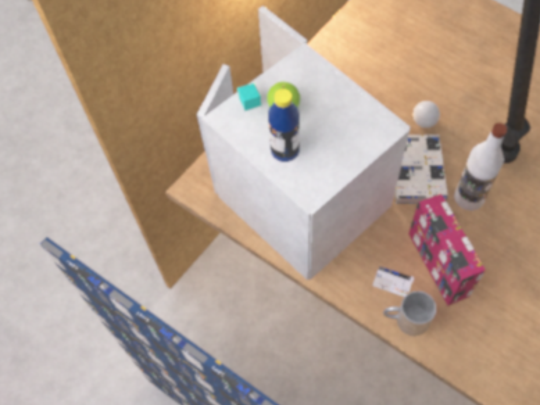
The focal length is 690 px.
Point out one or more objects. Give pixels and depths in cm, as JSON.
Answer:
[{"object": "mug", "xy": [415, 311], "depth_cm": 154.9}, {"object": "book", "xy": [421, 171], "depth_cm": 170.2}, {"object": "card", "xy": [393, 282], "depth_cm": 159.0}, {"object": "ball", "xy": [426, 114], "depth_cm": 174.2}]

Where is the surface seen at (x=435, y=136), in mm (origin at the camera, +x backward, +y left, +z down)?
(-1750, -428, -171)

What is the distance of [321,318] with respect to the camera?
247.3 centimetres

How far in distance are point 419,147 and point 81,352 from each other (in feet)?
4.670

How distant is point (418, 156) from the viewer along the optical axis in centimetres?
172.4

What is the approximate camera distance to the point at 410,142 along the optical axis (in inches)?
68.70

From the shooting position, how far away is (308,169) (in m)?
1.364

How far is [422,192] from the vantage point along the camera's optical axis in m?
1.673

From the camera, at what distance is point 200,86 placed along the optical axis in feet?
6.395

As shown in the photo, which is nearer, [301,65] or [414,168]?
[301,65]

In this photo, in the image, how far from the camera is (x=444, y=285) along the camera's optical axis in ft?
4.998

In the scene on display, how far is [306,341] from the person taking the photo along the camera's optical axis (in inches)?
95.80

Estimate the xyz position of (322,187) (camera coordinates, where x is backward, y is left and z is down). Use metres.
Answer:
(-1.343, -0.105, -0.029)

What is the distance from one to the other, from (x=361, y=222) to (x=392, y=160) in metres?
0.205

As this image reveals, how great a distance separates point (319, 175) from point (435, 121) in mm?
539

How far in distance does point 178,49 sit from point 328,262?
654mm
